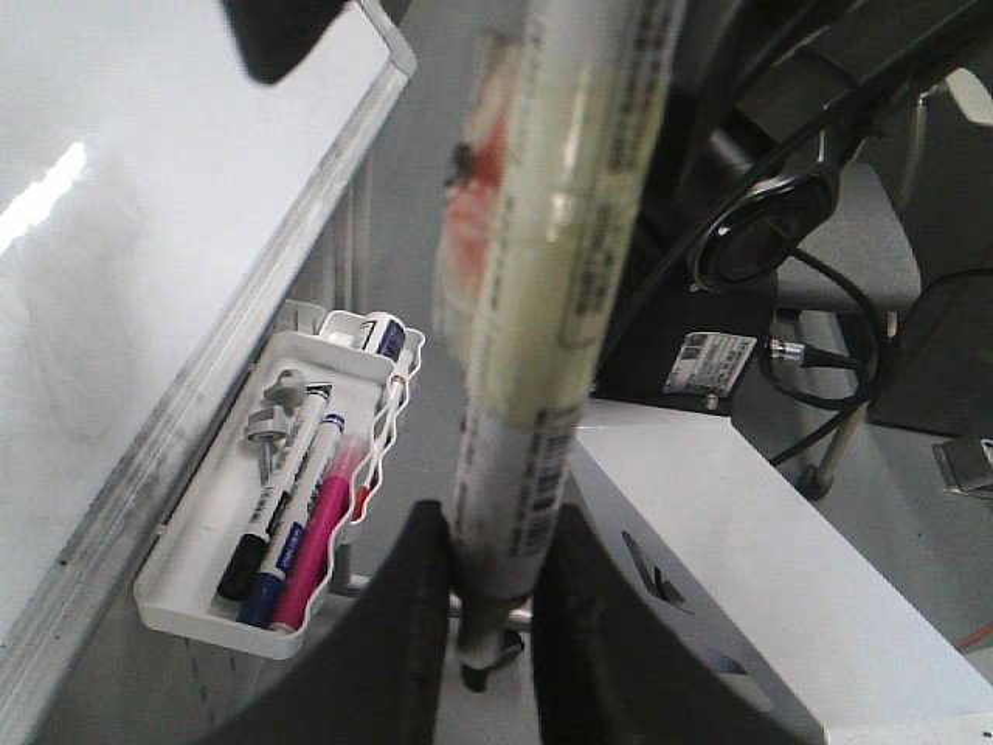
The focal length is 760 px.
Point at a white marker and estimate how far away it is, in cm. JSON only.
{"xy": [545, 266], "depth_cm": 7.2}
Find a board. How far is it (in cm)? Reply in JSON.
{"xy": [138, 233], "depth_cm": 28.8}
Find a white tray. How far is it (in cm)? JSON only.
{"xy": [202, 573], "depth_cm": 40.1}
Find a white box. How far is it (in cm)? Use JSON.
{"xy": [747, 573], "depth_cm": 42.9}
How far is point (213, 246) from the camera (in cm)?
31.8
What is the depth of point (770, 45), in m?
0.142
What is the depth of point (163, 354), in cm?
28.0
